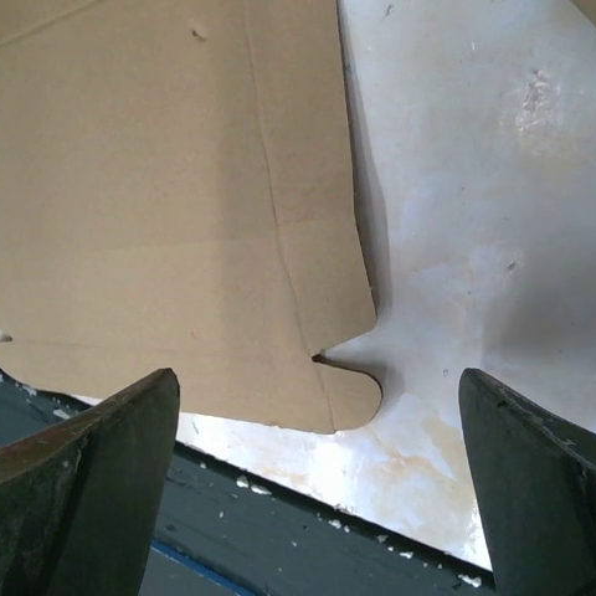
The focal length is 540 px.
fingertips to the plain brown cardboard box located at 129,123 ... 4.8 inches.
